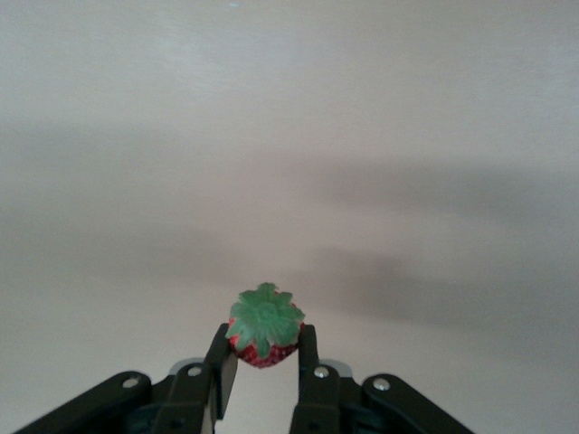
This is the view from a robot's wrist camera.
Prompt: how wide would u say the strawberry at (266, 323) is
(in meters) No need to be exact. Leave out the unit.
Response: 0.03

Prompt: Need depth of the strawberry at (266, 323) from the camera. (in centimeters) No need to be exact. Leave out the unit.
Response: 13

